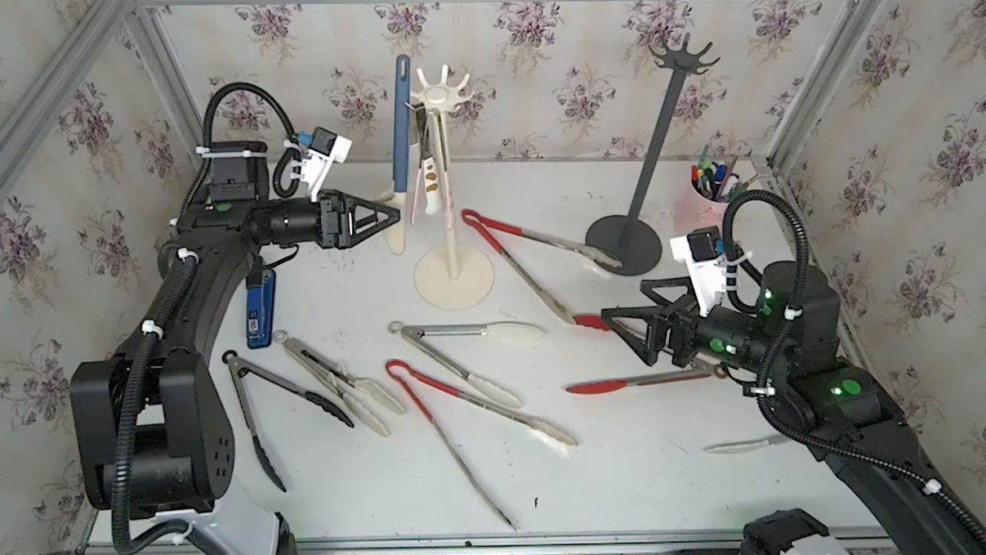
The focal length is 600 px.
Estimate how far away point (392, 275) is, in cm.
106.1
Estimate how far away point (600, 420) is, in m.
0.891
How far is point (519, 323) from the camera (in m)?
0.985
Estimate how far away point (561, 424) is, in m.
0.884
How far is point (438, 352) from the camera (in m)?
0.954
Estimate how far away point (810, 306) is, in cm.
54.3
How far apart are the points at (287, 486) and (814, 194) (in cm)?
108.6
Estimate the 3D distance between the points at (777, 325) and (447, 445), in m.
0.490
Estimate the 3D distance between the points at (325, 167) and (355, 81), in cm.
44.5
